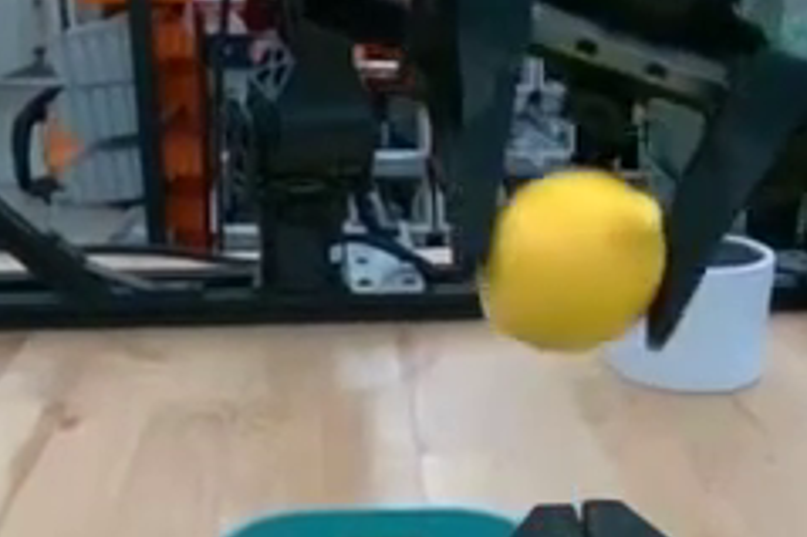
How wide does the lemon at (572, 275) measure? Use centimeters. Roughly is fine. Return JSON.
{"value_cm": 4}
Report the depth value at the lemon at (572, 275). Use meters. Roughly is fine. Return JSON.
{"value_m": 0.25}
